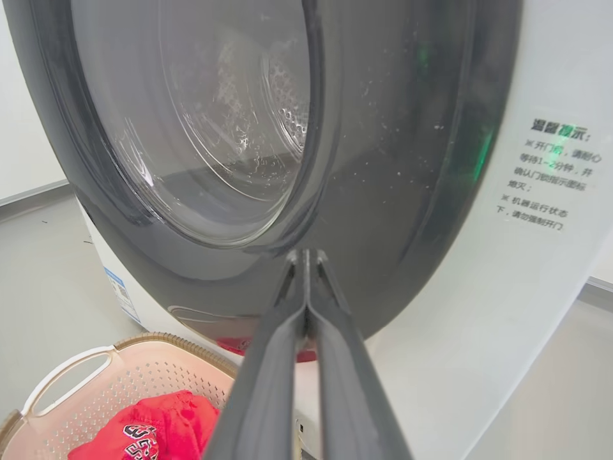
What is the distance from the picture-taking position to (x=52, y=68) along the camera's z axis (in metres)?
0.345

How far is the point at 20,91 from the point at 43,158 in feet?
0.604

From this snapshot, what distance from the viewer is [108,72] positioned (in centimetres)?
35.3

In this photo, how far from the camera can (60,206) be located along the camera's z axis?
3.572 ft

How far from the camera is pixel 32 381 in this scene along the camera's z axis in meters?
0.486

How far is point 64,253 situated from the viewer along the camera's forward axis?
0.835 meters

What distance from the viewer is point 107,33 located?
336 mm

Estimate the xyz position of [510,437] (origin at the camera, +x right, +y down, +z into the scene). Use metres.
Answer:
(0.303, 0.307, 0.446)

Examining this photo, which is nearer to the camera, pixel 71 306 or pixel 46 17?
pixel 46 17

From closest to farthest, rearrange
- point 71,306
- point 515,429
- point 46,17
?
point 46,17
point 515,429
point 71,306

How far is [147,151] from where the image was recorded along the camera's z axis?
368 millimetres

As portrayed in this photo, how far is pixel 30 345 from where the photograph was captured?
55.6 cm

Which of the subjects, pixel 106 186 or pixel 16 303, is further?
pixel 16 303

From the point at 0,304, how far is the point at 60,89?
1.962 feet

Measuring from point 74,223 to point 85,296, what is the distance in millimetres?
424

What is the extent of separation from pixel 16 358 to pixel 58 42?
548 millimetres

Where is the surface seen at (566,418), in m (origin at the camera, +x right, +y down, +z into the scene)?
(0.408, 0.294, 0.471)

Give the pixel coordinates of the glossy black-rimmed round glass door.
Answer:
(396, 192)
